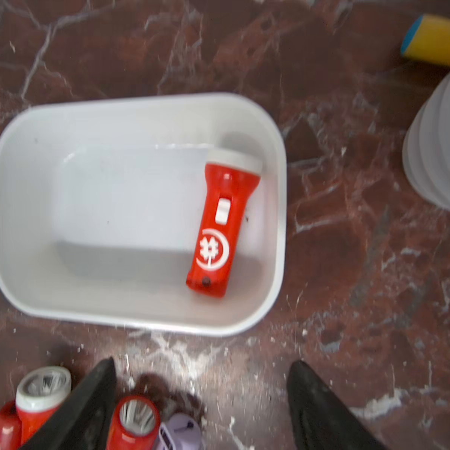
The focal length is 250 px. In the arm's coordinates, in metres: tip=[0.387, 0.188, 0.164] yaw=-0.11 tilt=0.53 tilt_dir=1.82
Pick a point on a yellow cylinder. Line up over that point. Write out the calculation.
Yellow cylinder: at (438, 41)
Going straight down, the gripper lands at: (230, 292)
Gap right in the picture: about 0.159 m
Gap up in the picture: about 0.186 m
Picture right, in the arm's axes = (cos(yaw), sin(yaw)) = (cos(-0.11), sin(-0.11)) = (0.994, -0.110)
Picture up, in the arm's axes = (-sin(yaw), cos(yaw)) = (0.110, 0.994)
Move = gap right * picture right + gap up * picture up = 0.159 * (0.994, -0.110) + 0.186 * (0.110, 0.994) = (0.179, 0.167) m
Goal = tip + move = (0.387, 0.188) + (0.179, 0.167) = (0.566, 0.355) m
Distance to move = sqrt(0.179^2 + 0.167^2) = 0.245 m
Already lined up (within 0.02 m)? 0.245 >= 0.02, so no
